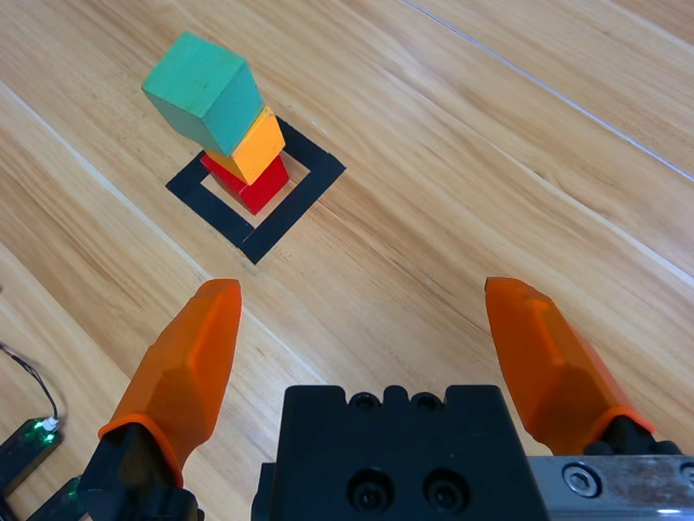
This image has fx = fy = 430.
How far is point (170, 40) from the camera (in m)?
0.374
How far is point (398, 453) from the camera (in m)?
0.070
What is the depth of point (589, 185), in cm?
31.4
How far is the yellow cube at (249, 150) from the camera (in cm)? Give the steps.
Actual size ~ 4.4 cm
Edges: (224, 168), (280, 130)
Size in pixels = sqrt((280 - 224)**2 + (168 - 130)**2) = 68 px
Distance from the camera = focal length * actual size / size in pixels = 430 * 4.4 / 68 = 27.8 cm
